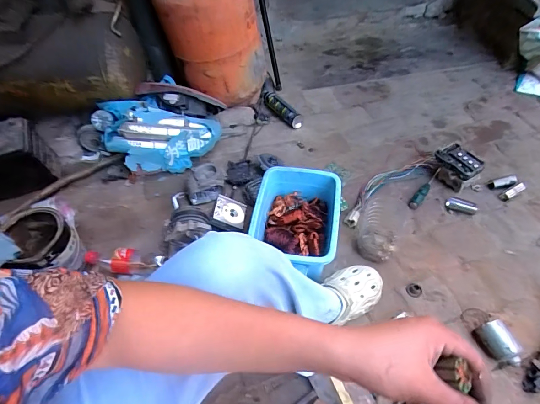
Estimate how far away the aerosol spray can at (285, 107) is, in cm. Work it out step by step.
Opposite edges: (264, 94), (301, 125)
Physical size: about 18.7 cm
Size in the image = sqrt((301 - 264)^2 + (125 - 94)^2) = 48 px
Focal length: about 340 px
Depth = focal length * physical size / size in the image = 340 * 18.7 / 48 = 132.5 cm
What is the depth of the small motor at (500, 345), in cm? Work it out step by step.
Opposite edges: (485, 322), (517, 365)
Physical size: about 11.4 cm
Size in the image = sqrt((517 - 485)^2 + (365 - 322)^2) = 54 px
Depth = focal length * physical size / size in the image = 340 * 11.4 / 54 = 71.8 cm
